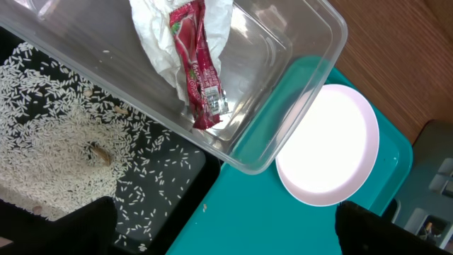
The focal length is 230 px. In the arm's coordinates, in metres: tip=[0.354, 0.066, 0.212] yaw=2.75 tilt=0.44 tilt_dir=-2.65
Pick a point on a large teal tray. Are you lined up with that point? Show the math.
Large teal tray: pixel (255, 222)
Where the gripper would land: (179, 135)
Error right in the image ≈ 0.112 m
Error up in the image ≈ -0.137 m
Image right, in the arm's axes = (cos(yaw), sin(yaw)) = (cos(2.75), sin(2.75)) = (-0.924, 0.382)
Image up, in the arm's axes = (-sin(yaw), cos(yaw)) = (-0.382, -0.924)
Move = error right * image right + error up * image up = 0.112 * (-0.924, 0.382) + (-0.137) * (-0.382, -0.924) = (-0.051, 0.169) m
Target = tip + move = (0.354, 0.066) + (-0.051, 0.169) = (0.303, 0.235) m
Length of the move = sqrt((-0.051)^2 + 0.169^2) = 0.177 m
Lined up (within 0.02 m)? 0.177 >= 0.02, so no
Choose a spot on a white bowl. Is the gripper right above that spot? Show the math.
White bowl: pixel (326, 156)
Where the gripper would land: (179, 135)
Error right in the image ≈ 0.231 m
Error up in the image ≈ -0.043 m
Image right, in the arm's axes = (cos(yaw), sin(yaw)) = (cos(2.75), sin(2.75)) = (-0.924, 0.382)
Image up, in the arm's axes = (-sin(yaw), cos(yaw)) = (-0.382, -0.924)
Move = error right * image right + error up * image up = 0.231 * (-0.924, 0.382) + (-0.043) * (-0.382, -0.924) = (-0.197, 0.128) m
Target = tip + move = (0.354, 0.066) + (-0.197, 0.128) = (0.157, 0.194) m
Length of the move = sqrt((-0.197)^2 + 0.128^2) = 0.235 m
Lined up (within 0.02 m)? 0.235 >= 0.02, so no
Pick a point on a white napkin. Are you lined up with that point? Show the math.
White napkin: pixel (151, 10)
Where the gripper would land: (179, 135)
Error right in the image ≈ -0.030 m
Error up in the image ≈ 0.137 m
Image right, in the arm's axes = (cos(yaw), sin(yaw)) = (cos(2.75), sin(2.75)) = (-0.924, 0.382)
Image up, in the arm's axes = (-sin(yaw), cos(yaw)) = (-0.382, -0.924)
Move = error right * image right + error up * image up = -0.030 * (-0.924, 0.382) + 0.137 * (-0.382, -0.924) = (-0.025, -0.138) m
Target = tip + move = (0.354, 0.066) + (-0.025, -0.138) = (0.329, -0.072) m
Length of the move = sqrt((-0.025)^2 + (-0.138)^2) = 0.140 m
Lined up (within 0.02 m)? 0.140 >= 0.02, so no
